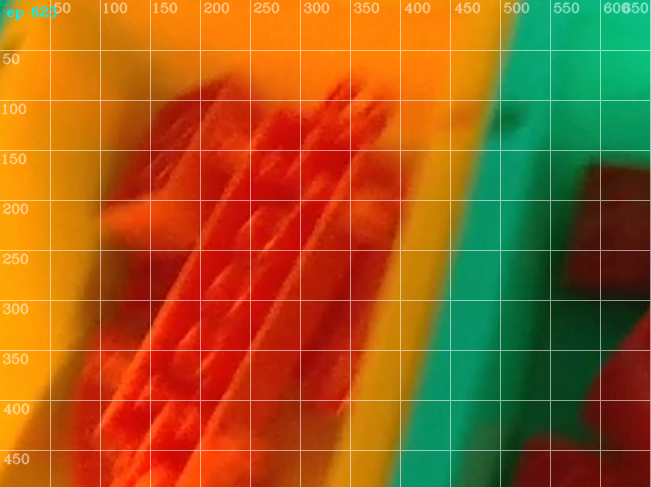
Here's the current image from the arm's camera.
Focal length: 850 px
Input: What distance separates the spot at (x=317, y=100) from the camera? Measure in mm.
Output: 233 mm
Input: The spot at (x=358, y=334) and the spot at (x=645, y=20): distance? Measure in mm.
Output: 95 mm
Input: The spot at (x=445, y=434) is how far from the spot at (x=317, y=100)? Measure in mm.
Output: 114 mm
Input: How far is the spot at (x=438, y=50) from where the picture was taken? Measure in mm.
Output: 191 mm
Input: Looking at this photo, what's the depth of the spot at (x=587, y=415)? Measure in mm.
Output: 193 mm
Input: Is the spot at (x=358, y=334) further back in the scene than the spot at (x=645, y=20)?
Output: yes
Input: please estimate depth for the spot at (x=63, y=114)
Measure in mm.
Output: 221 mm
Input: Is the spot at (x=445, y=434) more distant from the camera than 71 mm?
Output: yes
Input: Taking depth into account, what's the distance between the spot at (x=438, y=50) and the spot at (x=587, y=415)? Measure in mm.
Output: 90 mm
